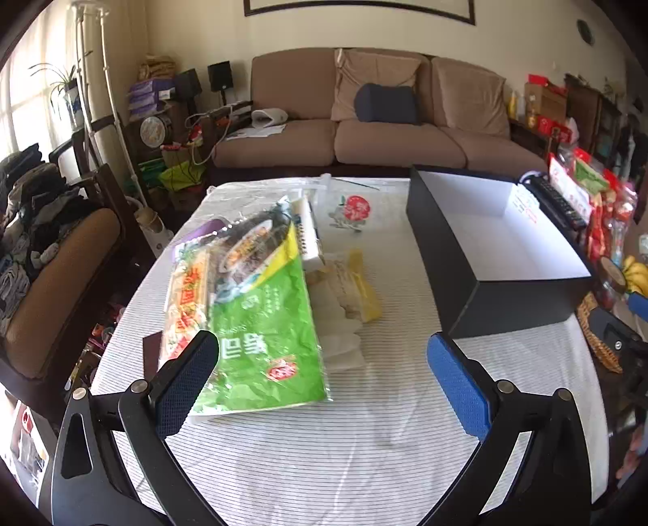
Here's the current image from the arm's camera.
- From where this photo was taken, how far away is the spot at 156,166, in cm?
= 126.9
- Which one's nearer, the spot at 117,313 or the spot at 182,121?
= spot at 117,313
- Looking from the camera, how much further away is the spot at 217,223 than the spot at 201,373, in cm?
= 32.0
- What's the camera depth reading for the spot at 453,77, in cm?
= 109.7
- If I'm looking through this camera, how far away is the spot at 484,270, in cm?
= 38.8
